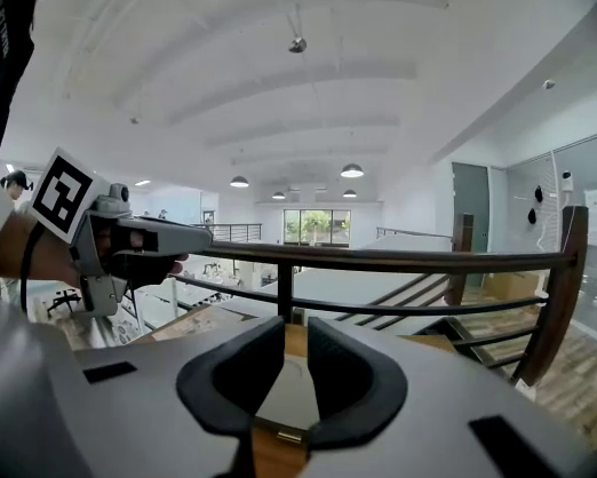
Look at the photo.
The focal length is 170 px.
1. In this picture, how far from the camera is the box at (292, 389)?
Roughly 0.30m
2. Compute the depth of pixel (225, 140) in camera coordinates.
Roughly 4.83m
3. Compare pixel (209, 92) with pixel (170, 150): which one is closer to the camera?
Pixel (209, 92)
4. How far is pixel (260, 133) from me, looking through this camera?
Roughly 4.52m
5. Compare the depth of pixel (228, 140) and pixel (240, 96); which is closer to the camera?
Pixel (240, 96)
6. Using depth, how far is pixel (209, 118) from the box at (292, 389)?
Roughly 5.38m
